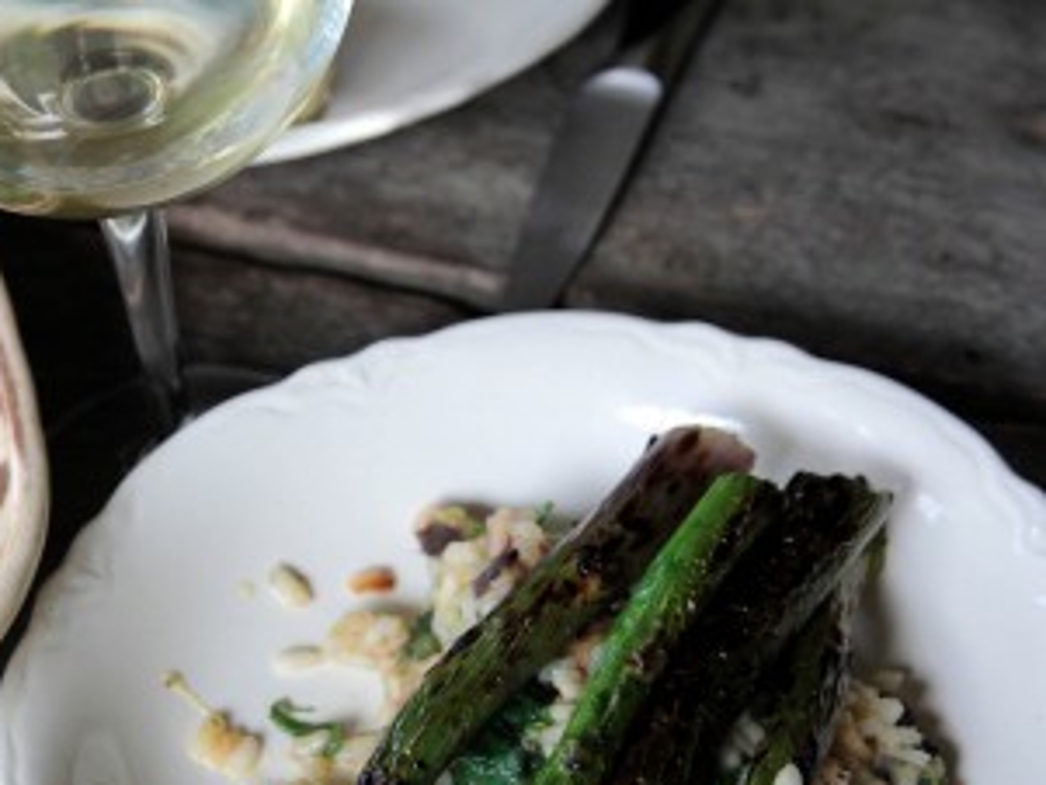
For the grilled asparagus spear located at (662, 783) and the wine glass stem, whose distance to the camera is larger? The wine glass stem, I'd say.
